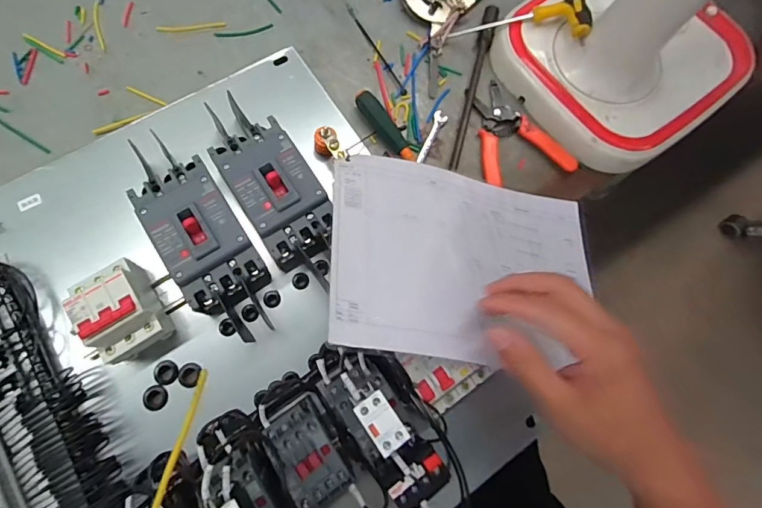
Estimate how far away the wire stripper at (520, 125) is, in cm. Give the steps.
Edges: (488, 83), (577, 170)
Real size ≈ 15.0 cm
Apparent size = sqrt((577 - 488)^2 + (170 - 83)^2) = 124 px
Focal length ≈ 430 px
Distance = focal length * real size / apparent size = 430 * 15.0 / 124 = 52.0 cm
